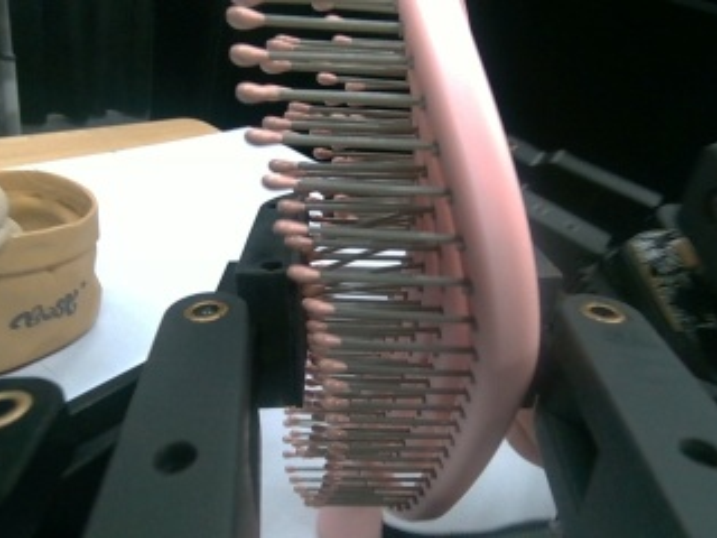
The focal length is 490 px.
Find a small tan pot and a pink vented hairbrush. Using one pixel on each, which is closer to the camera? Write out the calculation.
Small tan pot: pixel (3, 305), depth ≈ 22.0 cm
Pink vented hairbrush: pixel (442, 326), depth ≈ 8.3 cm
Compare the depths: 8.3 < 22.0
Closer to the camera: pink vented hairbrush
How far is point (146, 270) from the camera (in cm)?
33.9
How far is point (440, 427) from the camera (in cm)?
9.1
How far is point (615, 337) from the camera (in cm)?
7.3
